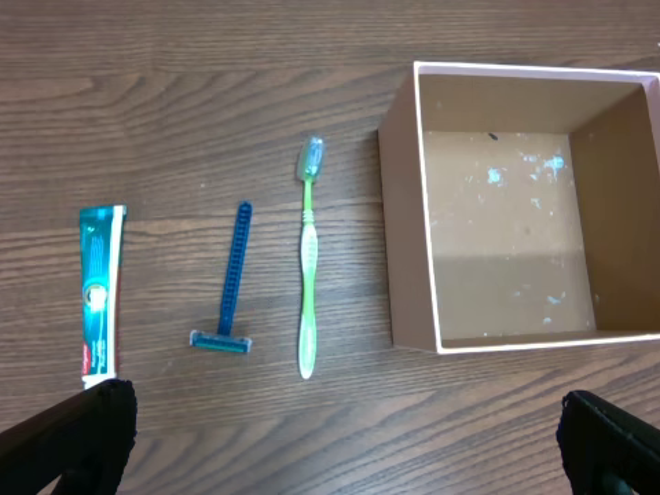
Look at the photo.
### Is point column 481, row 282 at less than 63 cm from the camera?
yep

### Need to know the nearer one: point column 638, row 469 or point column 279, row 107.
point column 638, row 469

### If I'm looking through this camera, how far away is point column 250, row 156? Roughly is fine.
approximately 37 cm

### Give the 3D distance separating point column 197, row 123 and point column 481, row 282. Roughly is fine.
approximately 27 cm

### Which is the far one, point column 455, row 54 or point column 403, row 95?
point column 455, row 54

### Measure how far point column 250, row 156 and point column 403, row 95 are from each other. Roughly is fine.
approximately 13 cm

